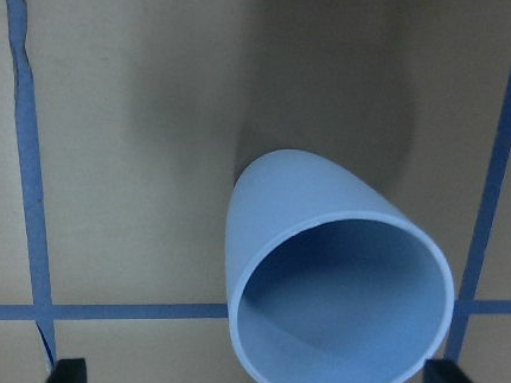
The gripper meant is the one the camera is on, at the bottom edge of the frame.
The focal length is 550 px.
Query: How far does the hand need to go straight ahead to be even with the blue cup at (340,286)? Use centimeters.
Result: Estimated 8.9 centimeters.
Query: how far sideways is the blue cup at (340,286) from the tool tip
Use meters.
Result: Best guess: 0.048 meters right.
